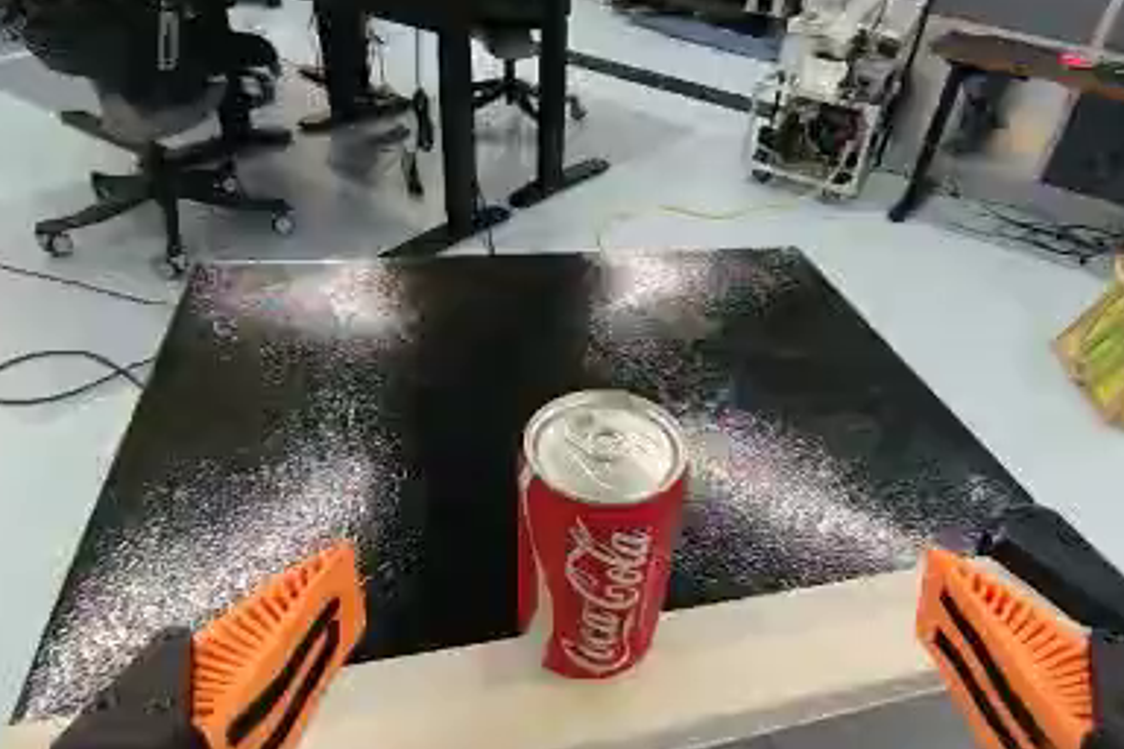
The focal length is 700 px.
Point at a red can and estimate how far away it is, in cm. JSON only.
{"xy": [601, 452], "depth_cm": 23.9}
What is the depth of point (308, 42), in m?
3.88
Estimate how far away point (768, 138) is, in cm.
295.3
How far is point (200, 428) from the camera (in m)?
0.37
